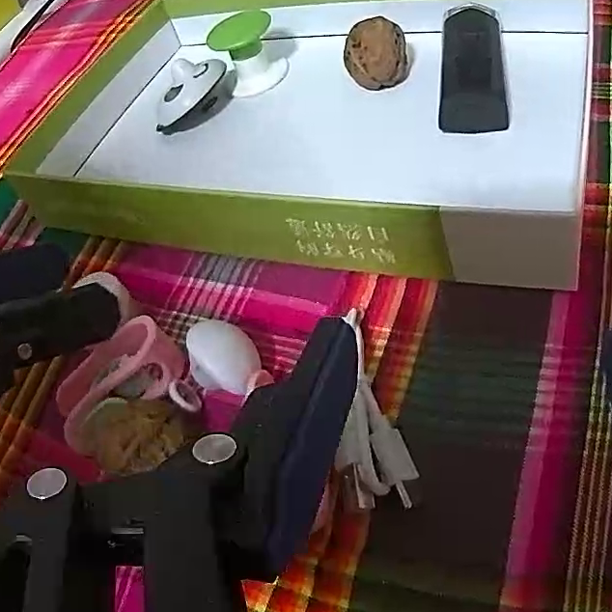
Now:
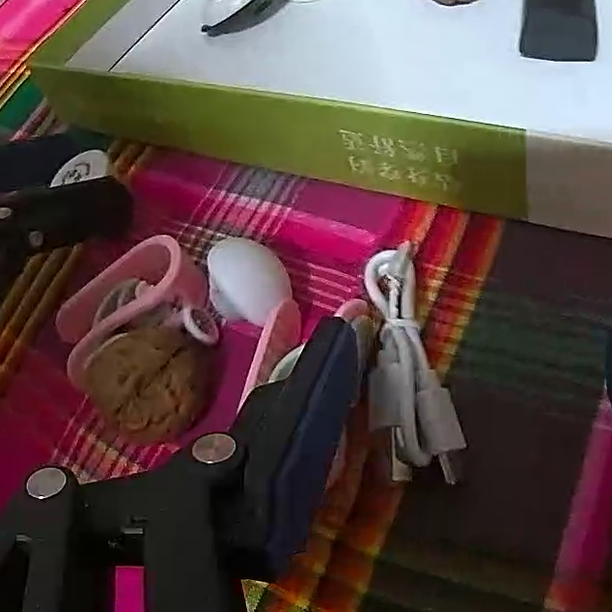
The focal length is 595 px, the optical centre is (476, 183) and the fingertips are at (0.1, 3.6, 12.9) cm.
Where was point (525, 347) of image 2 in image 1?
[462, 390]
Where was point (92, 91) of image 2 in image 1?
[63, 195]
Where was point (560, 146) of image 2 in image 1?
[472, 216]
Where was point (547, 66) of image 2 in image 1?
[465, 139]
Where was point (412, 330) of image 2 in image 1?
[364, 383]
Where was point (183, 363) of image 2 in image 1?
[174, 430]
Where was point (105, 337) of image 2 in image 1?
[98, 400]
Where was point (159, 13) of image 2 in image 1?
[116, 115]
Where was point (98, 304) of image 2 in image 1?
[93, 383]
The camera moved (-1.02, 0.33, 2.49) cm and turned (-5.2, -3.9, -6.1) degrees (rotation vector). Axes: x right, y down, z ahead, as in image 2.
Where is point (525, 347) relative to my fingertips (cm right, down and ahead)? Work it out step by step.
Match in image 1: (462, 390)
Lens distortion: too large to triangulate
Estimated depth: about 13.9 cm
Right of the camera: about 1.2 cm
Down from the camera: about 4.0 cm
Offset = (right, down, depth) - fingertips = (1.2, 4.0, 13.9) - (0.1, 3.6, 12.9) = (1.1, 0.4, 1.0) cm
If I closed now, would that point be between the fingertips? maybe
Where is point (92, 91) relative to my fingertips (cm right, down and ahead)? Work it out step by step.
Match in image 1: (63, 195)
Lens distortion: too large to triangulate
Estimated depth: about 18.4 cm
Right of the camera: about -14.1 cm
Down from the camera: about -3.4 cm
Offset = (right, down, depth) - fingertips = (-14.1, -3.4, 18.4) - (0.1, 3.6, 12.9) = (-14.2, -7.0, 5.5) cm
If I closed now, would that point be between the fingertips? no
